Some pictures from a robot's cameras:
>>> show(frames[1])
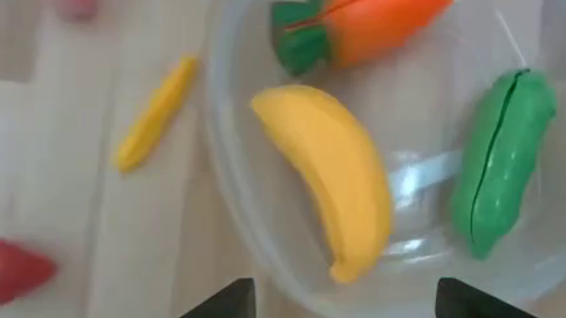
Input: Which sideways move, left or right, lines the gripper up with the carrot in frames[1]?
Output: Right
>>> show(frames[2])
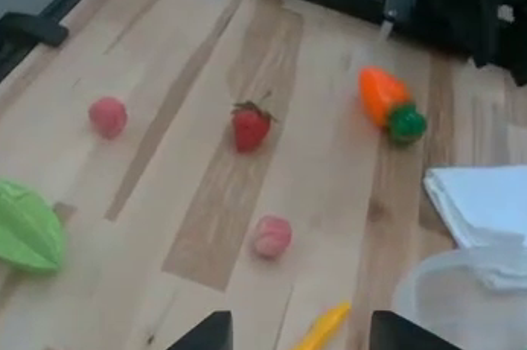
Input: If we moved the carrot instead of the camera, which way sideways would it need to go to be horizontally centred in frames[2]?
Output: Left
